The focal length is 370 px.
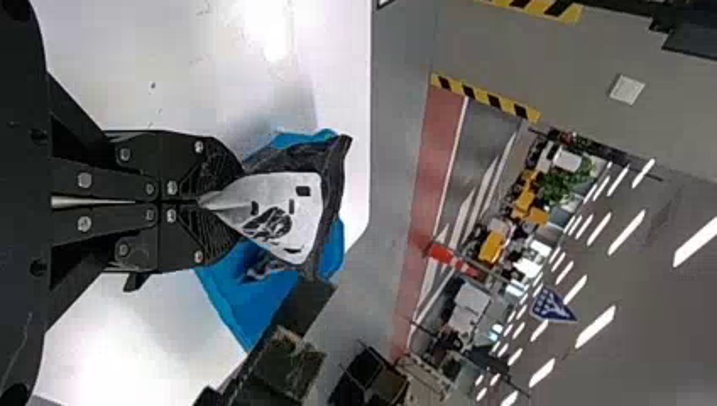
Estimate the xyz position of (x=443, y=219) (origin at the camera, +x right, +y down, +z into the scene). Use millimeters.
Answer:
(1146, 236, 4947)

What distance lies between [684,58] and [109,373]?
7.949 feet

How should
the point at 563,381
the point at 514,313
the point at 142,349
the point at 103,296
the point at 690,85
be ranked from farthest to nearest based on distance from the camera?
the point at 514,313 → the point at 563,381 → the point at 690,85 → the point at 142,349 → the point at 103,296

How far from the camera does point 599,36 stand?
1878 mm

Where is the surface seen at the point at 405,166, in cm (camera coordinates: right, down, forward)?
(38.3, -29.1, 305.0)

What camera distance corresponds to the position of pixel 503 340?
7.717 metres

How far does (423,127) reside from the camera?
9.936 feet

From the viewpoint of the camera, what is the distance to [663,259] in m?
4.465

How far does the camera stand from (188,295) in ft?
1.639

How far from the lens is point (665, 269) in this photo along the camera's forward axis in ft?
14.074

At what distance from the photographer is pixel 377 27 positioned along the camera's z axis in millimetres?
1884

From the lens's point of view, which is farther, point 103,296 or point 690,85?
point 690,85

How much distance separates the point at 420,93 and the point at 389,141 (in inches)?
16.85

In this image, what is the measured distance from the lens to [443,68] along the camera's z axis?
8.301 ft

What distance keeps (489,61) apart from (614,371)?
395.5 centimetres

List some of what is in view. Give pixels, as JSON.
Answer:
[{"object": "black packet", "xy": [283, 217]}]

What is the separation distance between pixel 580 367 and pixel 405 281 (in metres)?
2.640

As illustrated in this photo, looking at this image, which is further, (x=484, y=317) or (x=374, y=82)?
(x=484, y=317)
